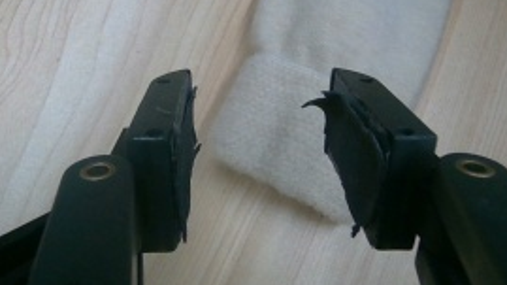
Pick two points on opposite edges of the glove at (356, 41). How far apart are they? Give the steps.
Real size ≈ 8.7 cm
Edge pixels: (259, 3), (427, 70)
Size in the image = √((427 − 259)² + (70 − 3)²) = 181 px
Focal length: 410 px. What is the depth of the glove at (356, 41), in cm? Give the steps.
Distance = focal length × real size ÷ size in the image = 410 × 8.7 ÷ 181 = 19.7 cm
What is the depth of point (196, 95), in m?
0.193
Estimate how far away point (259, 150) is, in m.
0.166
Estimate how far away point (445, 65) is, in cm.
21.4
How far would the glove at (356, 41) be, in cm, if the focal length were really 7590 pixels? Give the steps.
Distance = focal length × real size ÷ size in the image = 7590 × 8.7 ÷ 181 = 364.8 cm
